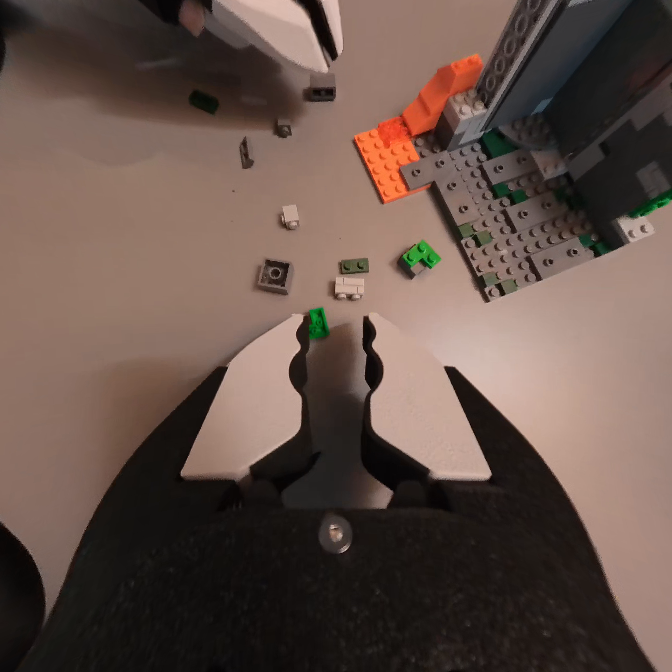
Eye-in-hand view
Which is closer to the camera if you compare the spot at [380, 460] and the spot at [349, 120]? the spot at [380, 460]
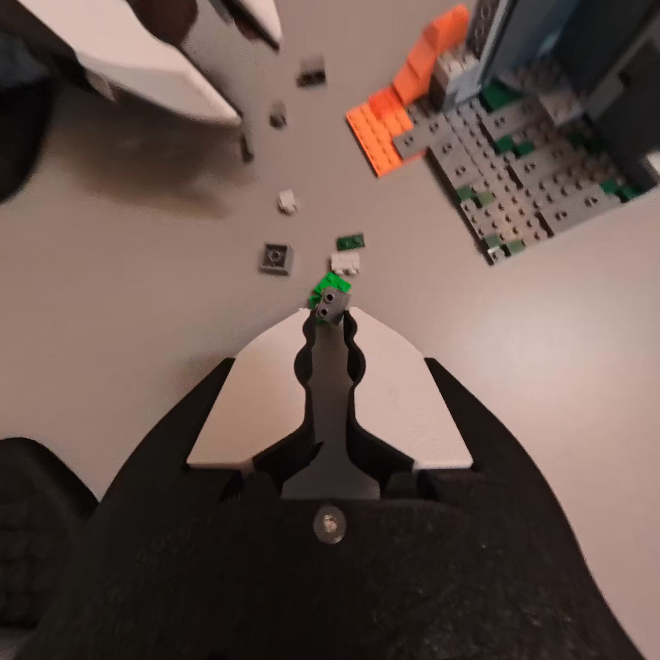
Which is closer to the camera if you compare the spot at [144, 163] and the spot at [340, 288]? the spot at [340, 288]
